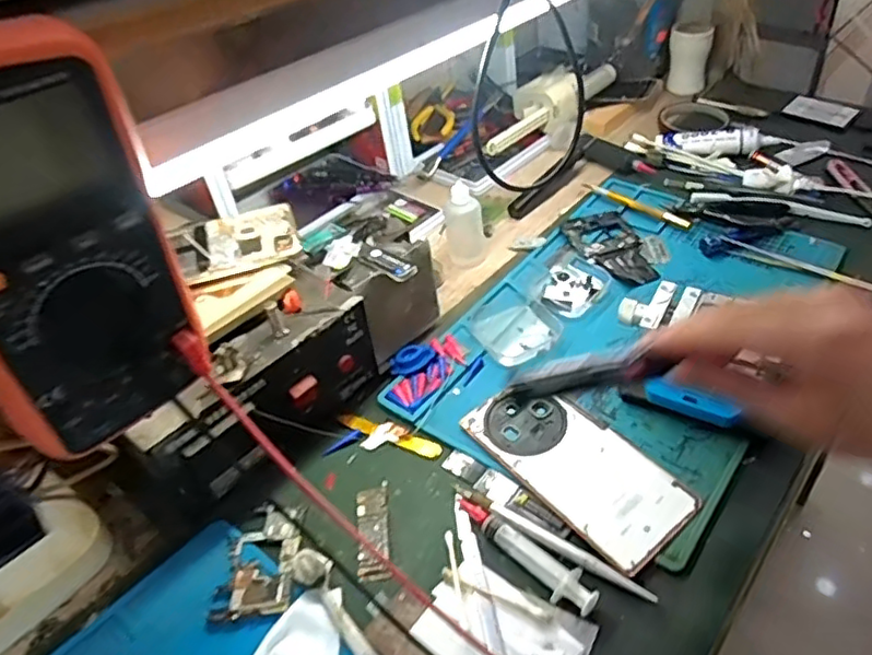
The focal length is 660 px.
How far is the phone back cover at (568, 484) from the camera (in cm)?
45.1
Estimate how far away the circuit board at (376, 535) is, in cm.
42.1
